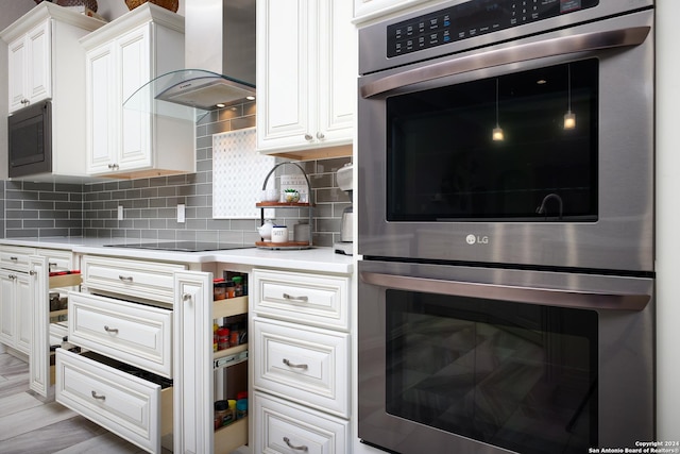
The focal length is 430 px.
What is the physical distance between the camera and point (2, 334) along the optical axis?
304cm

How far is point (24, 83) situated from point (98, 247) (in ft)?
6.16

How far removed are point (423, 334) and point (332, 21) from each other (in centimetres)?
125

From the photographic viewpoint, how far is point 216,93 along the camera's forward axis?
7.49 ft

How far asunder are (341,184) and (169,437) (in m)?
1.34

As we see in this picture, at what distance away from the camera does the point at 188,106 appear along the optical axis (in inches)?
97.0

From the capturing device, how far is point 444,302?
3.61ft

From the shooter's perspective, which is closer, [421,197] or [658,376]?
[658,376]

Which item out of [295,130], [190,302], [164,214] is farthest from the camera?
[164,214]

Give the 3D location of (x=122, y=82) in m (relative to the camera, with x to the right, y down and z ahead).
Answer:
(-1.38, -0.92, 2.71)

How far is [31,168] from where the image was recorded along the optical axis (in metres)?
3.10

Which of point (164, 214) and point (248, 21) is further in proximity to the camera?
point (164, 214)

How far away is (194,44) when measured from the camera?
2225 millimetres

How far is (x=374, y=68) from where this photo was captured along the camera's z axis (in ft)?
4.00

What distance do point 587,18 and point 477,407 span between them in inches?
36.2

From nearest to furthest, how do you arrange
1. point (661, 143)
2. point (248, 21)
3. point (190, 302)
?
point (661, 143) < point (190, 302) < point (248, 21)

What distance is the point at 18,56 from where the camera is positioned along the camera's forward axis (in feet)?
10.5

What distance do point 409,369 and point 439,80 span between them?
2.53 feet

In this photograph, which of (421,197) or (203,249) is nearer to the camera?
(421,197)

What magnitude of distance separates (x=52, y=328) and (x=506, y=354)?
269 centimetres

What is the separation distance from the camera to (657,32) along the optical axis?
2.76 ft

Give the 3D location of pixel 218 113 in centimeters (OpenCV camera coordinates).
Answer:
(-75, -70, 262)

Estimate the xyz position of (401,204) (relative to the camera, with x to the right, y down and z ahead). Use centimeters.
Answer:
(17, -6, 118)
